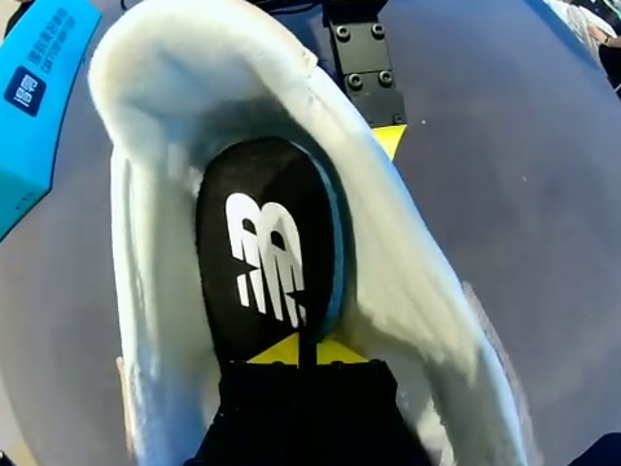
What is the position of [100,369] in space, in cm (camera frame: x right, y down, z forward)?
(-16.6, 10.9, 14.9)

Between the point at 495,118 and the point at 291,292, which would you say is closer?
the point at 291,292

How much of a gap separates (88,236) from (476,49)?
1.136ft

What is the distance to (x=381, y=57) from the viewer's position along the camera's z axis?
3.40 inches

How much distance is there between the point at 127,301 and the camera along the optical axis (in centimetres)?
6.2

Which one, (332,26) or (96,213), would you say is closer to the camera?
(332,26)

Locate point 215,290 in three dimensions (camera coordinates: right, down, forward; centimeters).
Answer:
(-3.8, 2.3, 10.5)

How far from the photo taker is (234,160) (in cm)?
10.1

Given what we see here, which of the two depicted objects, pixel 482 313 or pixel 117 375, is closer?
pixel 482 313

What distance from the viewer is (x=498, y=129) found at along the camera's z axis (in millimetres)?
141

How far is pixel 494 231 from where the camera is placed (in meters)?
0.133

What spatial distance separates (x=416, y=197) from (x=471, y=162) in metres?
0.044

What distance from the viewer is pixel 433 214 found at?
139mm

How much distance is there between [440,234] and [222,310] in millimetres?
115

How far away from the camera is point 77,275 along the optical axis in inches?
6.48

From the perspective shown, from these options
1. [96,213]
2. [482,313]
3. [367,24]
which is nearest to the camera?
[367,24]

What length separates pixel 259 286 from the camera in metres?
0.105

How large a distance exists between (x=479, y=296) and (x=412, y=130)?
0.104 m

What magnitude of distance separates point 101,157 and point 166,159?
174 millimetres

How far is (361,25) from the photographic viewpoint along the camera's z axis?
82mm

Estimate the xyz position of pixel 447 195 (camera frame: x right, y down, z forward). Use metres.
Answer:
(0.077, -0.021, 0.140)

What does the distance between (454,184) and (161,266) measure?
14.9 centimetres

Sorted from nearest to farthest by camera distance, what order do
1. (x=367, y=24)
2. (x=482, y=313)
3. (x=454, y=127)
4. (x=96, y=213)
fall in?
(x=367, y=24)
(x=482, y=313)
(x=454, y=127)
(x=96, y=213)
